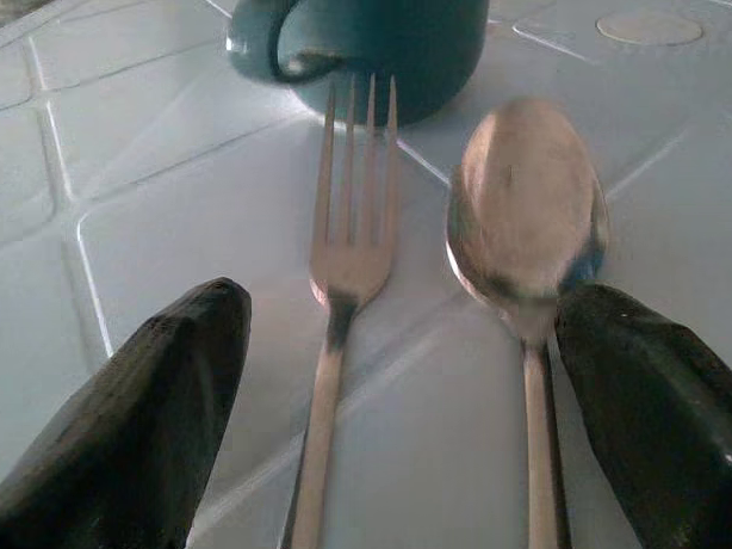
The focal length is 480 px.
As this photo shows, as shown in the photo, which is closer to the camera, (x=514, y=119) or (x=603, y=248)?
(x=603, y=248)

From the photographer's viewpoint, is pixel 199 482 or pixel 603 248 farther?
pixel 603 248

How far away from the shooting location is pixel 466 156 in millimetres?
140

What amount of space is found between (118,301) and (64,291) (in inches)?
0.65

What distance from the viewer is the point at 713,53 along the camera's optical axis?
212 millimetres

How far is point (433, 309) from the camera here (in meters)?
0.11

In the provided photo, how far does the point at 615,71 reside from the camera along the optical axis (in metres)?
0.20

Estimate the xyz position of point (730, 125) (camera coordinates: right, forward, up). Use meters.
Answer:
(0.128, 0.168, 0.052)

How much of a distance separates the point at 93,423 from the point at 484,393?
71 mm

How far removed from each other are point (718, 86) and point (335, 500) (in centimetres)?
21.2

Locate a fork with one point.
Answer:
(342, 232)

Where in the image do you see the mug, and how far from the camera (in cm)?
[379, 41], 14.0 cm

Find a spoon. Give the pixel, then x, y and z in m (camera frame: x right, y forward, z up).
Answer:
(528,214), at (0.040, 0.117, 0.015)

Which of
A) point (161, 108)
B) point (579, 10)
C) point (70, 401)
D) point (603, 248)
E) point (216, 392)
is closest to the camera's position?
point (70, 401)

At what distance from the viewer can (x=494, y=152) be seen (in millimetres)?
131

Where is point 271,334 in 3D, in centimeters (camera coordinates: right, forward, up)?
(-2.2, 11.0, -1.4)

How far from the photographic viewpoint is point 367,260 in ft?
0.41

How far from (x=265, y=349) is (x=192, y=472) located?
0.04 metres

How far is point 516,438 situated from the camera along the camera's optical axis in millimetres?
91

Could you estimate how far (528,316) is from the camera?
0.11m
